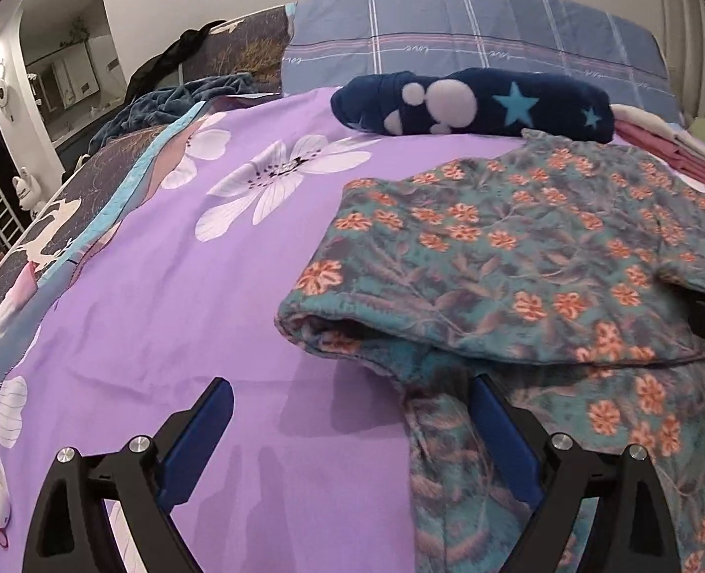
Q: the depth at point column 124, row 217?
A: 335 millimetres
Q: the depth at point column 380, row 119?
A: 356 millimetres
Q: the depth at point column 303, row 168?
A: 318 millimetres
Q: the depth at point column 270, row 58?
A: 800 millimetres
